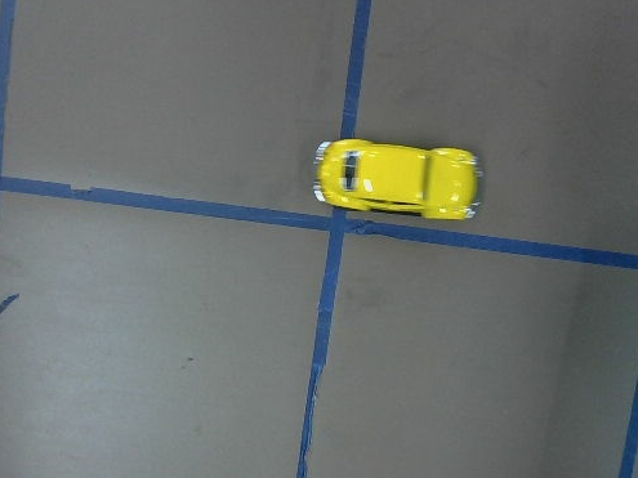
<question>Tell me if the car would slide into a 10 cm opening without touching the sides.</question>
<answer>Yes</answer>
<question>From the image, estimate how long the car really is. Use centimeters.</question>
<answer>11.3 cm</answer>
